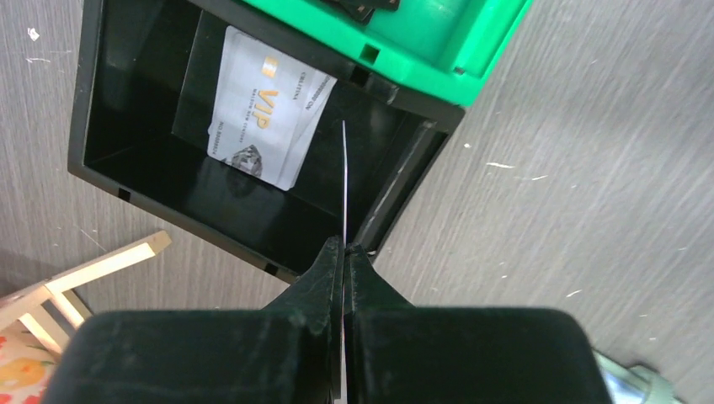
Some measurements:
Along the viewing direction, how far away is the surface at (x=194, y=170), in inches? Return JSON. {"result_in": 9.5}
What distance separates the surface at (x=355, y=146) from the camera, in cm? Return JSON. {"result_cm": 24.3}
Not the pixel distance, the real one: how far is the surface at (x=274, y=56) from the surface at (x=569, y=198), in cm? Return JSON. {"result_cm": 21.0}
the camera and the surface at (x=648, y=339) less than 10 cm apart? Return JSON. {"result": false}
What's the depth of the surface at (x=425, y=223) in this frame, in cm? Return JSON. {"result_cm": 25.9}
